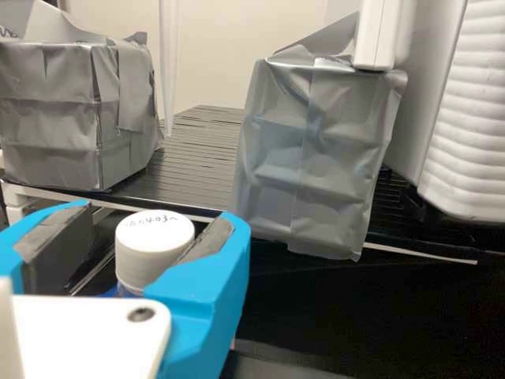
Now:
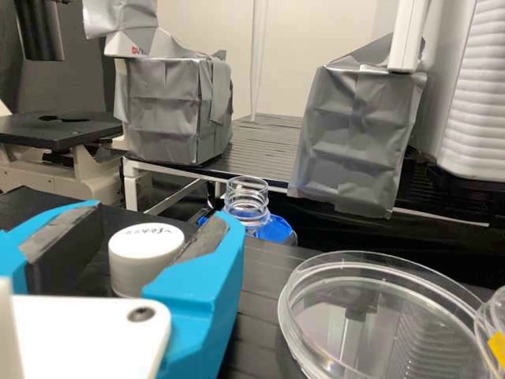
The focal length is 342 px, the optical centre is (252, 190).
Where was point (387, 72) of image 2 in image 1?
[352, 69]
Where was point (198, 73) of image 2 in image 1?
[92, 64]
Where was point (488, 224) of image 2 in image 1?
[476, 262]
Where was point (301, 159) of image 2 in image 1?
[240, 187]
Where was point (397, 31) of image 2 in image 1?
[366, 11]
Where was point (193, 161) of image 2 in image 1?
[96, 186]
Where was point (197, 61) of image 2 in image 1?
[89, 48]
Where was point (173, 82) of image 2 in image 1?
[56, 78]
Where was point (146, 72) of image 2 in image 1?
[17, 63]
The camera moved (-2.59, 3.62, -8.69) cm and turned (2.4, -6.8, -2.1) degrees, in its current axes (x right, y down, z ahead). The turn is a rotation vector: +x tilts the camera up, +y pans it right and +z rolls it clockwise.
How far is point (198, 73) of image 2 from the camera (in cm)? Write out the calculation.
Match in image 1: (92, 64)
Lens distortion: small
Without the rotation = (92, 64) rotated by (-2.4, 6.8, 2.1) degrees = (145, 81)
Disparity in x = 145 − 198 = -53 px
Pixels from centre = 145 − 252 = -107 px
Depth = (focal length × move right − pixels from centre × move ahead) / disparity = (342 × (-2.59) − (-107) × (-8.69)) / (-53) = (-885.78 − 929.83) / (-53) = -1815.61 / (-53) = 34.3 cm
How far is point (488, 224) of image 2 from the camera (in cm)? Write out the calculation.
Match in image 1: (476, 262)
Lens distortion: small
Without the rotation = (476, 262) rotated by (-2.4, 6.8, 2.1) degrees = (539, 294)
Disparity in y = 294 − 224 = 70 px
Pixels from centre = 294 − 190 = 104 px
Depth = (focal length × move down − pixels from centre × move ahead) / disparity = (342 × 3.62 − 104 × (-8.69)) / 70 = (1238.04 − (-903.76)) / 70 = 2141.8 / 70 = 30.6 cm
